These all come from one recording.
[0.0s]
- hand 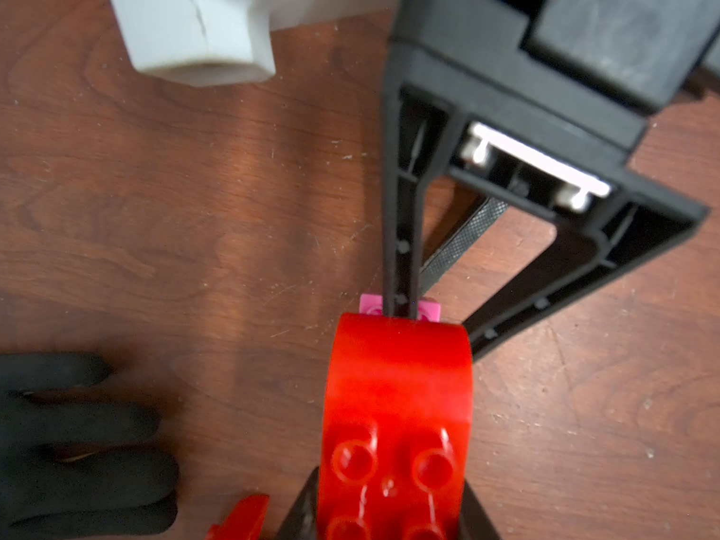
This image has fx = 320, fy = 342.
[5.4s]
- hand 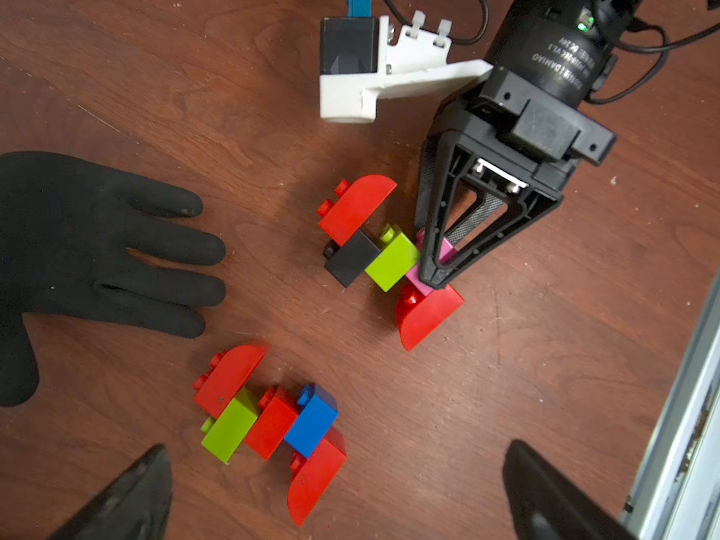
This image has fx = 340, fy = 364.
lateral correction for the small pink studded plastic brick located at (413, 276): Right.
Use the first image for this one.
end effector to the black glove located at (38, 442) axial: 1.8 in.
